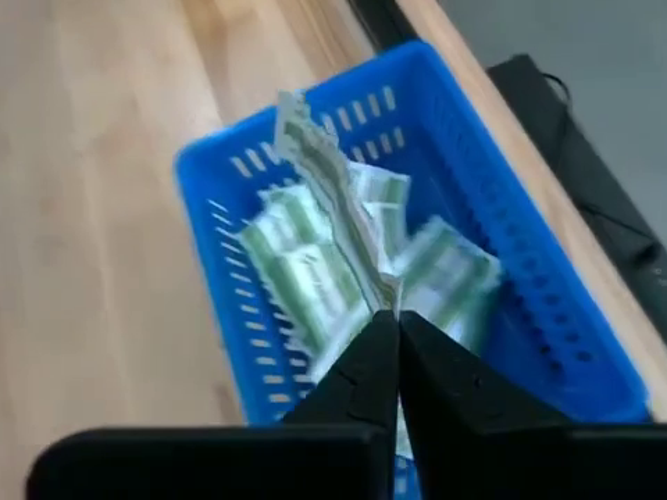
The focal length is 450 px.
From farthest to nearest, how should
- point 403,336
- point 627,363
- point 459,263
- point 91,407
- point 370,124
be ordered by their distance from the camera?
point 91,407
point 370,124
point 459,263
point 627,363
point 403,336

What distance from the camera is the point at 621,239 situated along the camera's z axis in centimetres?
47.5

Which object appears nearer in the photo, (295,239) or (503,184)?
(503,184)

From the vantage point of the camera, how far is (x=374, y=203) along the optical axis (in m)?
0.188

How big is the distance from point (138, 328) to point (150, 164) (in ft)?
0.311

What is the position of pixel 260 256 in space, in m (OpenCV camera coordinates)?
(-0.028, 0.002, 0.178)

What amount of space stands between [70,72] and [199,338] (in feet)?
0.697

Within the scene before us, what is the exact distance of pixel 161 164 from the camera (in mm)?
261

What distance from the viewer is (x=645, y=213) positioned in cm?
100.1

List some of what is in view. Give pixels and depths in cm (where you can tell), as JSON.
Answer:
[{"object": "blue bin", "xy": [573, 320], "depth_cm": 13.9}, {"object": "strip", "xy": [328, 181]}]

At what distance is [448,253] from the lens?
0.175 m

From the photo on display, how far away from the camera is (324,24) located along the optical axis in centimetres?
26.7

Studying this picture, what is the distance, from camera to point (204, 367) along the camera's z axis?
214 mm

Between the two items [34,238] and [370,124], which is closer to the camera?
[370,124]

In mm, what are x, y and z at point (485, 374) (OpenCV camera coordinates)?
(24, 20, 70)

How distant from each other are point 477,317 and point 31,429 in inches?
8.63

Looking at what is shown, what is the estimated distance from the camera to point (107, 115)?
0.932 ft

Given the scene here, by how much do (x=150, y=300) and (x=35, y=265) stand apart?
0.262 ft
